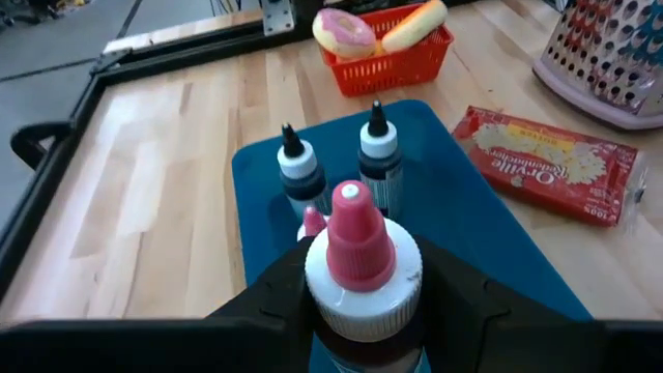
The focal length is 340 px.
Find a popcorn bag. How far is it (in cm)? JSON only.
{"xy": [572, 172], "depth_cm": 29.9}
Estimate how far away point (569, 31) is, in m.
0.344
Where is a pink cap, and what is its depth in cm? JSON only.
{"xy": [359, 250], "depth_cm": 6.9}
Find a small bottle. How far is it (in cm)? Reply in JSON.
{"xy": [380, 155], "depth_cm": 25.0}
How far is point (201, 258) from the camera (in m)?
0.316
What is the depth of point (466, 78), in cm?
42.9
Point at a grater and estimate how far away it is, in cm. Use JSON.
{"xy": [599, 63], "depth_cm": 32.1}
